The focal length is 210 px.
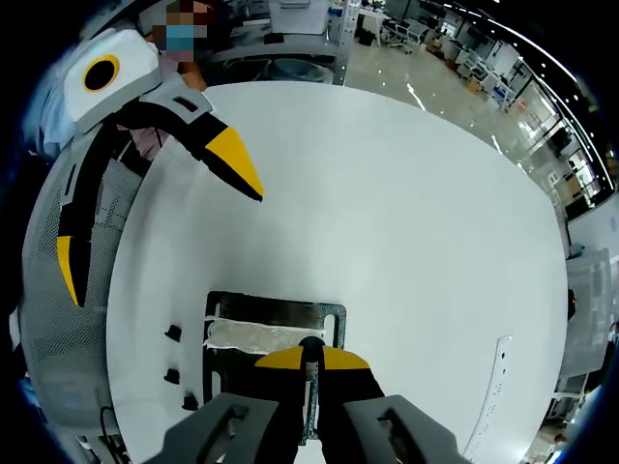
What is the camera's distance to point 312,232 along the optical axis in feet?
0.70

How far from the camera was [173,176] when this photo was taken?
222mm

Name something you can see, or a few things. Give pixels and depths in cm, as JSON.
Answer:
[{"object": "small dark rubber stopper", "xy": [311, 342], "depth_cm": 11.8}]

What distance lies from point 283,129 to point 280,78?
3.191ft

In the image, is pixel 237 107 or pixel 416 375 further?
pixel 237 107

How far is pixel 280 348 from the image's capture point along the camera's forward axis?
0.13 metres

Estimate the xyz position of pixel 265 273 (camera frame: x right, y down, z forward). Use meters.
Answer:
(-0.046, 0.027, 0.197)

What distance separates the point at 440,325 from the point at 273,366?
0.21 meters

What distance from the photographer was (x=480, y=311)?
20.3cm

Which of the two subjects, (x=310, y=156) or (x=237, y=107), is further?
(x=237, y=107)

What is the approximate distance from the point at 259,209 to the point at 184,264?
0.10 metres

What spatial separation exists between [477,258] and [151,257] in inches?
17.06

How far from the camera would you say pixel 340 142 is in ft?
0.84

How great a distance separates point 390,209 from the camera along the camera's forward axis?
0.758 feet

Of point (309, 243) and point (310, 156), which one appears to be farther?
point (310, 156)

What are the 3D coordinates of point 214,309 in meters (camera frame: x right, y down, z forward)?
(-0.096, 0.063, 0.177)

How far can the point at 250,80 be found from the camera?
32.00 inches

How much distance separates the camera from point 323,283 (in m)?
0.20
